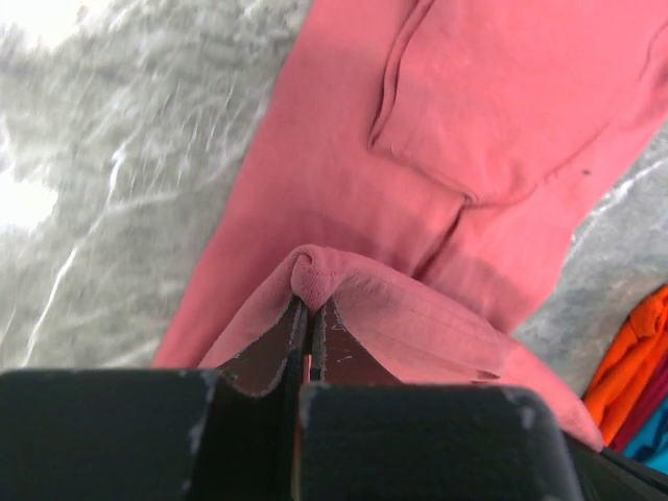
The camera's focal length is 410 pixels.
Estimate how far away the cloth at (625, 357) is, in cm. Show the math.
True span ~ 4.5 cm
Opposite edges: (610, 348), (651, 374)
Span in pixels = sqrt((651 - 610)**2 + (374 - 348)**2) = 49 px
Distance = focal length * true span / span in pixels = 410 * 4.5 / 49 = 37.7 cm
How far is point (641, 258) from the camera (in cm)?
36.5
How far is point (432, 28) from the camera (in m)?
0.188
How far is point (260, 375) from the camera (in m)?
0.076
